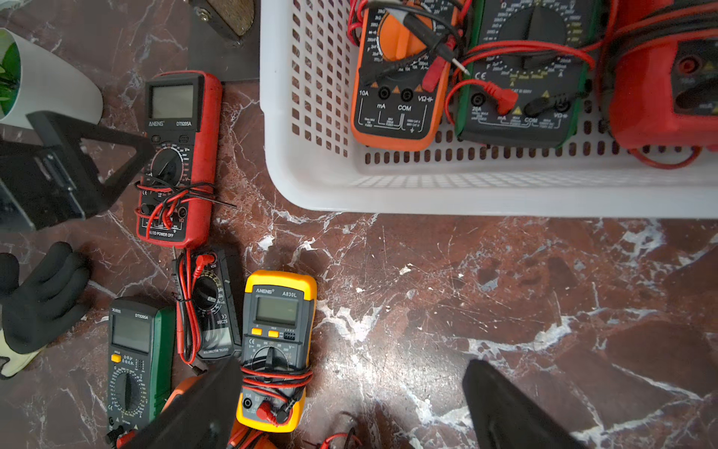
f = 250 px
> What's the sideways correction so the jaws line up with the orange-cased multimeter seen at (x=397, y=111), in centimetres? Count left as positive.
-3.7
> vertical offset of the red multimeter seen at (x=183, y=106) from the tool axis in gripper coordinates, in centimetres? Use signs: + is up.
+7.3
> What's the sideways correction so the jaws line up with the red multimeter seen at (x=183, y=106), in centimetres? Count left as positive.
+18.9
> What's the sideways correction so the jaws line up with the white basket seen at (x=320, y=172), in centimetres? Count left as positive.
+2.5
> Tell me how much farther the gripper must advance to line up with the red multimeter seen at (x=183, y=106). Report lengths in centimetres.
24.2
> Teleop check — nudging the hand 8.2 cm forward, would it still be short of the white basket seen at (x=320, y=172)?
Yes.
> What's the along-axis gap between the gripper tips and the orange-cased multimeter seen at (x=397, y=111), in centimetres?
16.6
